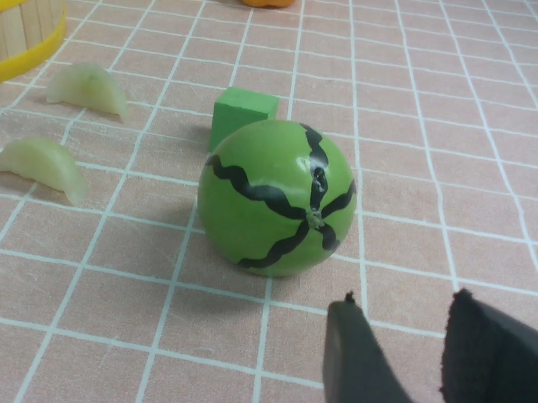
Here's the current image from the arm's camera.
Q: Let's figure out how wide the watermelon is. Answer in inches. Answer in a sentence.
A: My estimate is 3 inches.
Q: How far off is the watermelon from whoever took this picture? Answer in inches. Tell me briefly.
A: 9 inches from the camera.
